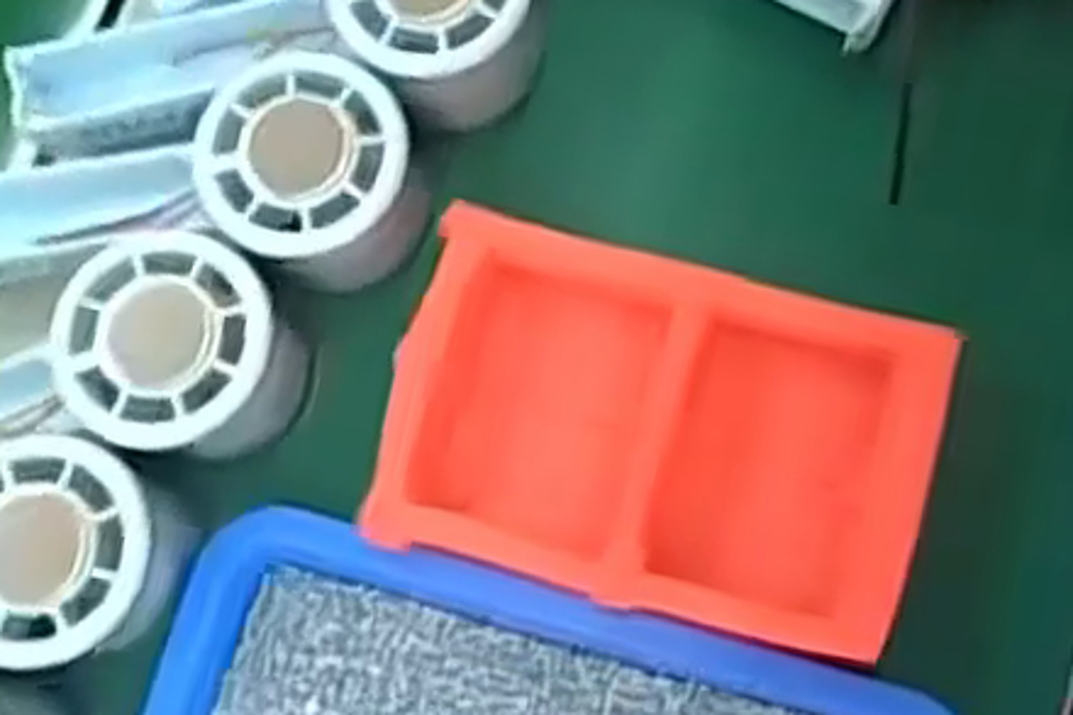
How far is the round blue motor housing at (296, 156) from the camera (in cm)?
44.4
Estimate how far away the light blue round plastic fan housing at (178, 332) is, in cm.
43.4
